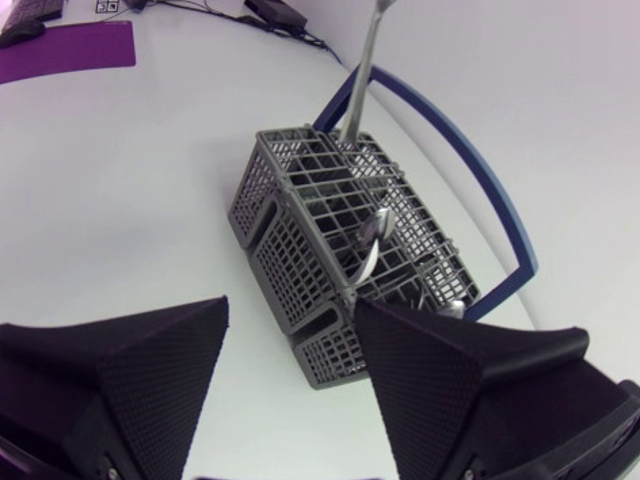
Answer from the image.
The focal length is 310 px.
**Question:** How far is the spot at (383, 114) from me, looking through this camera?
[a] 126.5 centimetres
[b] 69.6 centimetres
**Answer:** [b] 69.6 centimetres

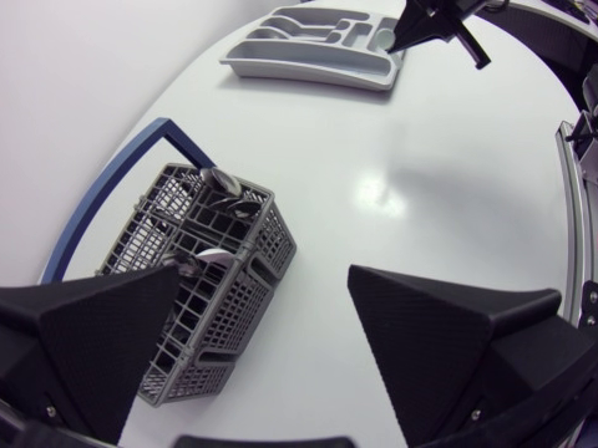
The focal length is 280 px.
**Question:** How far is the spot at (33, 146) from me, looking through this camera?
[a] 19.3 centimetres
[b] 5.6 centimetres
[c] 10.4 centimetres
[d] 35.7 centimetres
**Answer:** [d] 35.7 centimetres

